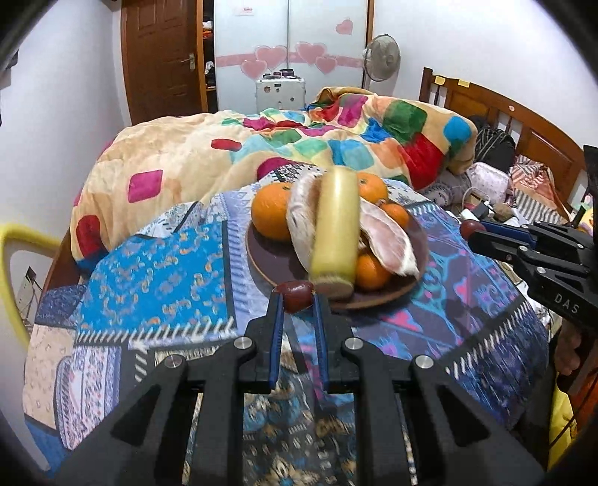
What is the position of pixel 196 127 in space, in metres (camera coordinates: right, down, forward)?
(-0.366, -0.403, 0.685)

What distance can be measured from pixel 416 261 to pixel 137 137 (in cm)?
73.1

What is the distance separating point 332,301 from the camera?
17.3 cm

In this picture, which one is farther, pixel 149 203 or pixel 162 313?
pixel 149 203

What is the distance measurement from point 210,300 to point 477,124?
4.579ft

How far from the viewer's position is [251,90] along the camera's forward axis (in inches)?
63.23

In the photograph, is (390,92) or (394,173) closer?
(394,173)

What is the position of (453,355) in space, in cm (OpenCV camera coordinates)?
(13.1, 9.8, 14.6)

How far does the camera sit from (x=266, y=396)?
0.13 meters

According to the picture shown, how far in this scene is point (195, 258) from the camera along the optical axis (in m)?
0.24

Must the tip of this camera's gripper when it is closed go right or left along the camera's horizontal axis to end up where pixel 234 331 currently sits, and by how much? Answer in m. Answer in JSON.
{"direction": "left", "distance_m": 0.053}

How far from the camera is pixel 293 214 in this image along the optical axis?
187mm

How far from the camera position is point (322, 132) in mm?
646

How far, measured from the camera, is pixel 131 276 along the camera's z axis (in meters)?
0.21

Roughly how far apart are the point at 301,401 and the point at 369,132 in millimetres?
783

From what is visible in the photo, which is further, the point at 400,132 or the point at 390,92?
the point at 390,92

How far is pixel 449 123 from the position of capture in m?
0.49

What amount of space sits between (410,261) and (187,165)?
48.0cm

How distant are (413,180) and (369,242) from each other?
1.514ft

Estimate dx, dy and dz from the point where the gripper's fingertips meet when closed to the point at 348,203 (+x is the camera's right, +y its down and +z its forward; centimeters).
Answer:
(4.0, -6.5, 5.2)

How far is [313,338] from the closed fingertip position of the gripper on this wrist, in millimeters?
59

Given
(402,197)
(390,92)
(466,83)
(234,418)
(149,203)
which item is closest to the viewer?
(234,418)

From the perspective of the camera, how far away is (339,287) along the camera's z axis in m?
0.16

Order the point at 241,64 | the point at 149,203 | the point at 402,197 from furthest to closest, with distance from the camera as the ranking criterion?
the point at 241,64
the point at 149,203
the point at 402,197

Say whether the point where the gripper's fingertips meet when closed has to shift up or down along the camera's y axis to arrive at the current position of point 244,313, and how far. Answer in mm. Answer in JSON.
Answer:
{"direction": "down", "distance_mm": 28}

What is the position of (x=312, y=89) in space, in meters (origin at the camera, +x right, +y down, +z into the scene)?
(0.113, -1.356, 1.729)

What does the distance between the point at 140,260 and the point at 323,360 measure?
0.825ft
